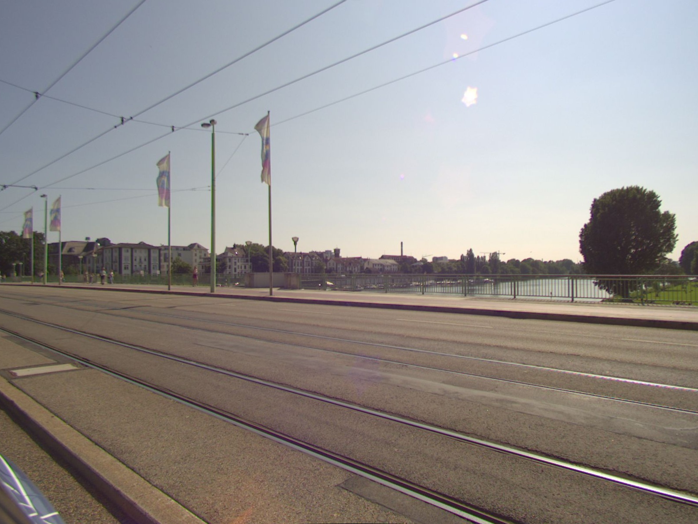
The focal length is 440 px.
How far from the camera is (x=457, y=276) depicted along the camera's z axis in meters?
21.4

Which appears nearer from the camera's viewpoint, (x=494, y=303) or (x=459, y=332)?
(x=459, y=332)

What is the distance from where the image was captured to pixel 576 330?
10778 millimetres

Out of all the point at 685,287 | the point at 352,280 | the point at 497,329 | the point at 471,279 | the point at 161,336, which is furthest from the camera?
the point at 352,280

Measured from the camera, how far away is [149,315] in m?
14.3

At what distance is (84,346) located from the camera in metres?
8.28

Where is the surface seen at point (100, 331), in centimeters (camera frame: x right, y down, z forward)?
(-589, 159, 1047)

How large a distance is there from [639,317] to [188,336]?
39.0 ft

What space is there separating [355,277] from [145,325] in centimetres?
1539

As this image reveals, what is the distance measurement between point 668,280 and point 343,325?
1245 cm

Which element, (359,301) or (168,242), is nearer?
(359,301)

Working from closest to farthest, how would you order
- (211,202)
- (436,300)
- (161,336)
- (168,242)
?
1. (161,336)
2. (436,300)
3. (211,202)
4. (168,242)

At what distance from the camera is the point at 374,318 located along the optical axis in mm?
14192

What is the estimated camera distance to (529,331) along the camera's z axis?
34.7ft

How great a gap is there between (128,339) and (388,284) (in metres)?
16.8

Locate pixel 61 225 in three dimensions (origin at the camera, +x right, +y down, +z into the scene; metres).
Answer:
(-32.60, -4.03, 50.15)

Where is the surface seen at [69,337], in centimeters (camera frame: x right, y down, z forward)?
(-594, 157, 941)

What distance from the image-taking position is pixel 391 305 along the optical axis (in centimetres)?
1764

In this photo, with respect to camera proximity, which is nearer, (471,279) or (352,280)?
(471,279)

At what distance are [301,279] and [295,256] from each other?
1572 mm

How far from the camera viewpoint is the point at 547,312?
44.8 feet

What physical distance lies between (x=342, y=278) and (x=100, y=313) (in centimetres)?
1403

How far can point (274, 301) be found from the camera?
22.6 meters
